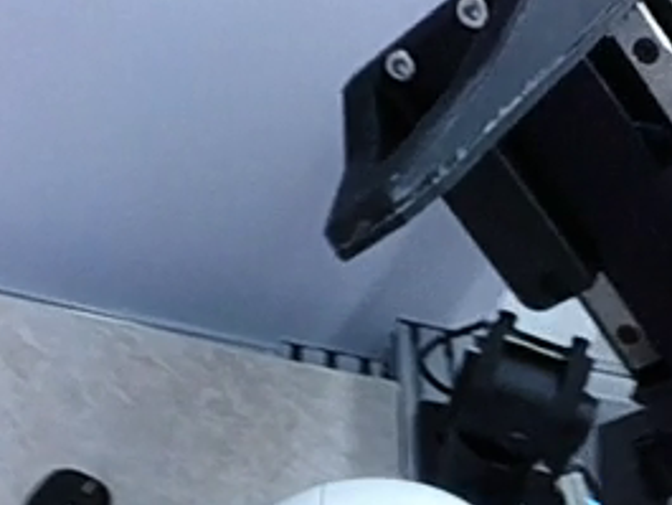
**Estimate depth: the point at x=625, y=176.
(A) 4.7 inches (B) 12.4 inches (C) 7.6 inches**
C

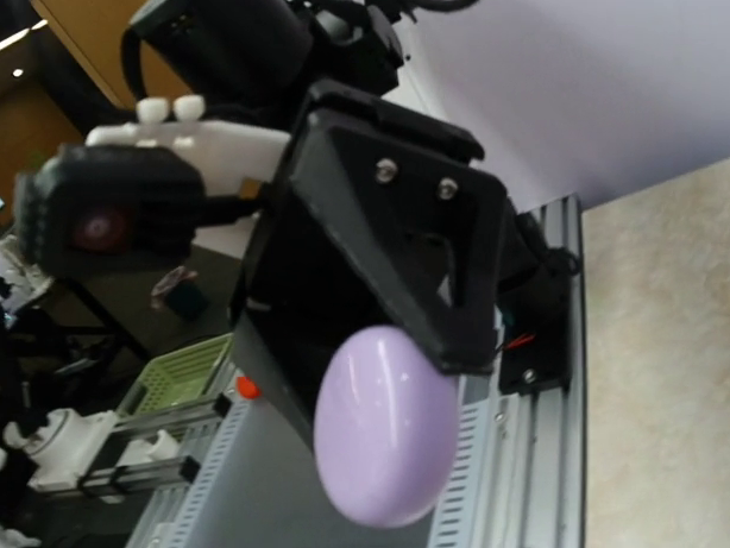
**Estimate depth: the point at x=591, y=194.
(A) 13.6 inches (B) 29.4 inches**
B

